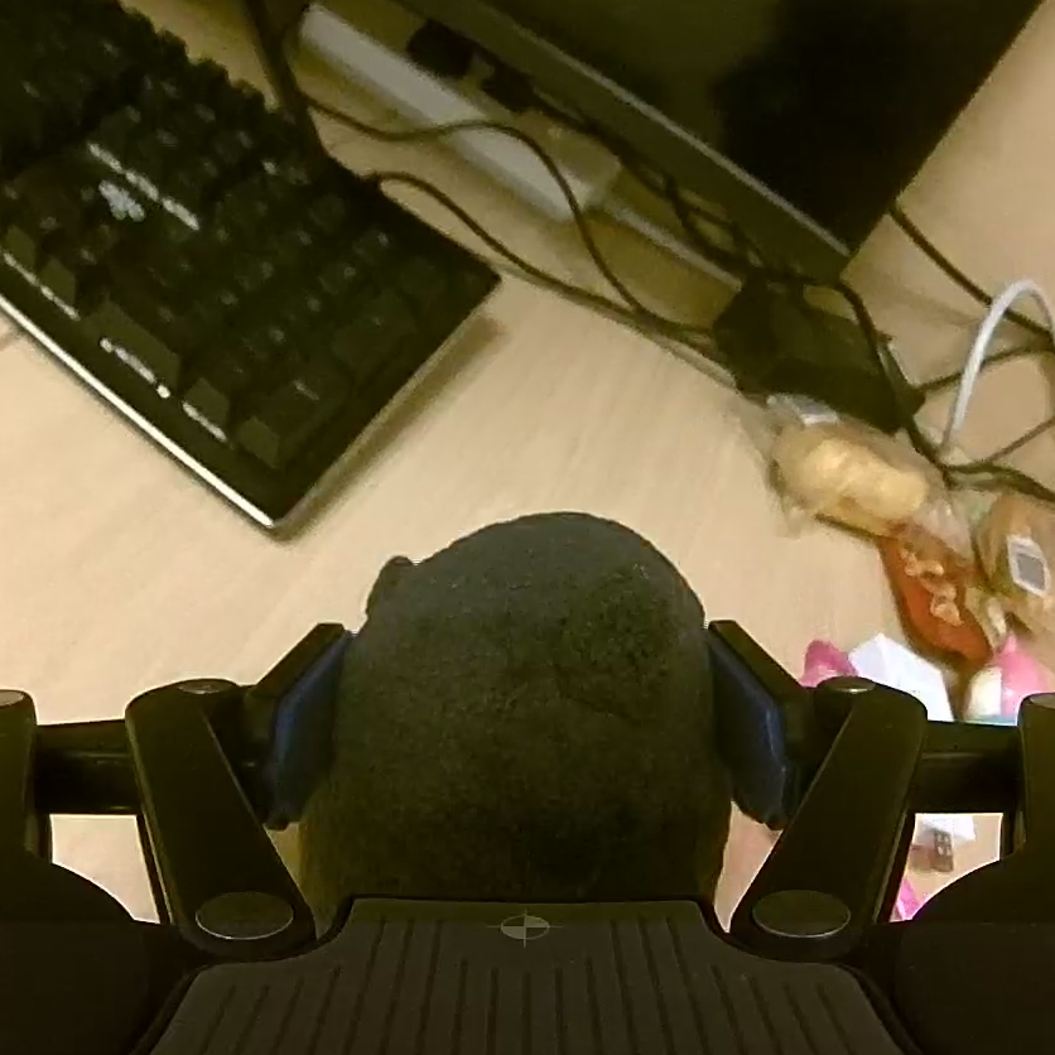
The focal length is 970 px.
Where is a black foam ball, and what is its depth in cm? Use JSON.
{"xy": [533, 704], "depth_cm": 10.9}
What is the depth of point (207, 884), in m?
0.07
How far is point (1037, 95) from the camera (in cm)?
37.4
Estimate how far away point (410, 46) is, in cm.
41.7
